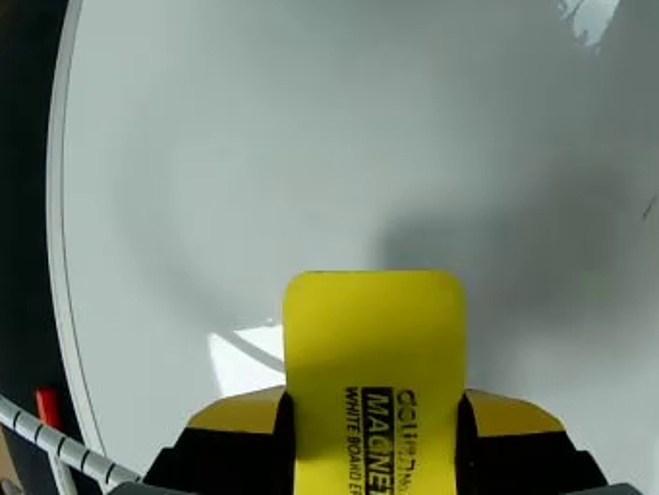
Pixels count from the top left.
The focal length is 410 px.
Distance (the surface at (397, 196), the eraser at (373, 422)): 4 inches
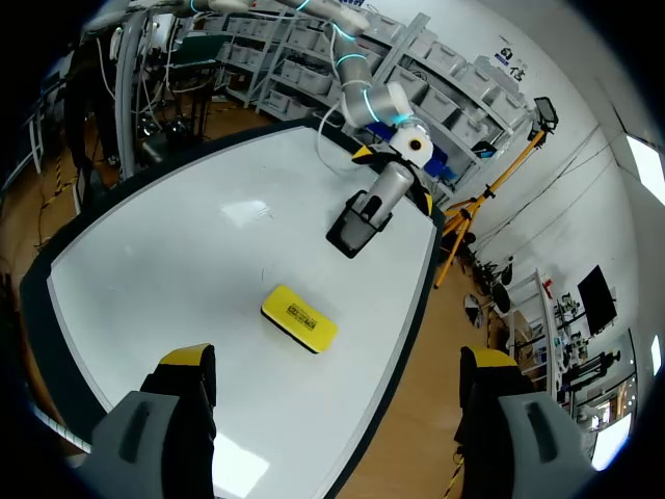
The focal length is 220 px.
Distance (the eraser at (300, 318), the surface at (235, 156)): 16 inches
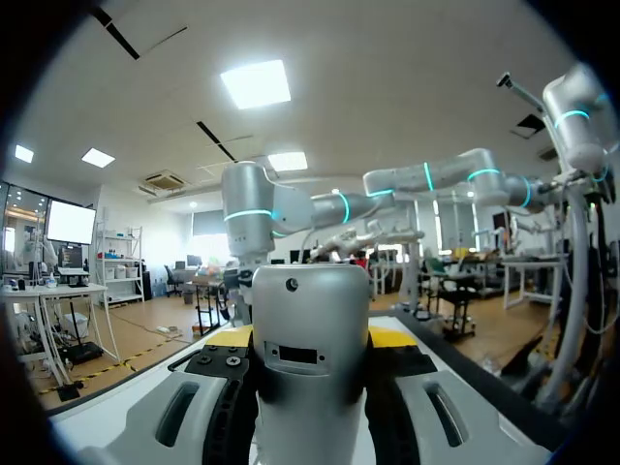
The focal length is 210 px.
Distance (the surface at (190, 245), the probe at (311, 309)): 232 inches
